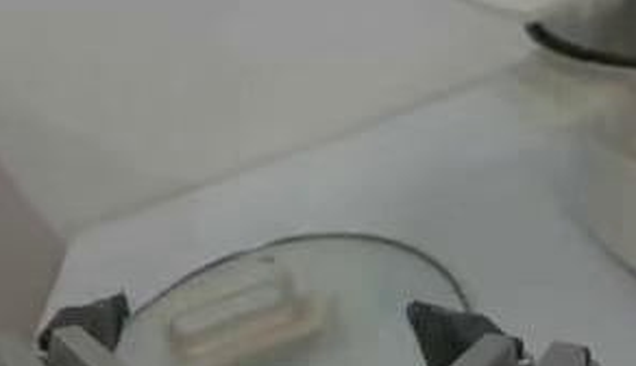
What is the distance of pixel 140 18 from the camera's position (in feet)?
2.197

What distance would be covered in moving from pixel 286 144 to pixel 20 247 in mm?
307

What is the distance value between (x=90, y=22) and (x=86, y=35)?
0.014 meters

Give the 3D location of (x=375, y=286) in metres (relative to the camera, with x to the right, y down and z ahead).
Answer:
(0.038, 0.070, 0.501)

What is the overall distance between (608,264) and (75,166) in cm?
50.6

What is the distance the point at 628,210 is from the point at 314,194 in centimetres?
29.6

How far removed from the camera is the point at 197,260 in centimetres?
61.1

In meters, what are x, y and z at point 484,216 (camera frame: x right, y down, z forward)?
(0.120, 0.024, 0.540)

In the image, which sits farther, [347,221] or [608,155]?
[347,221]

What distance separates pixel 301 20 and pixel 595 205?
0.353 meters

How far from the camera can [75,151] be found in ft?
2.346

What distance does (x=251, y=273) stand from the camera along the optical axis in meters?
0.556

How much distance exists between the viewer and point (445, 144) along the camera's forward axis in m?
0.650

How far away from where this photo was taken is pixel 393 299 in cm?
48.4

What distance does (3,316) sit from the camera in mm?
778

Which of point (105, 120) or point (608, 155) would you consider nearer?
point (608, 155)

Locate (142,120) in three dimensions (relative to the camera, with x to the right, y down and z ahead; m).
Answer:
(-0.178, -0.063, 0.710)

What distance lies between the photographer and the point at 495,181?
0.573 meters

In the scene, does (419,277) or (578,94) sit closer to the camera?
(578,94)

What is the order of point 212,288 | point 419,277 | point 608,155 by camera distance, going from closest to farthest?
1. point 608,155
2. point 419,277
3. point 212,288

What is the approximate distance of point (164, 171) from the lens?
2.410ft

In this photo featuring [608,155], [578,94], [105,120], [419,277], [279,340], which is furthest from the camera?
[105,120]

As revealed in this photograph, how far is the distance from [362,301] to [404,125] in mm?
265
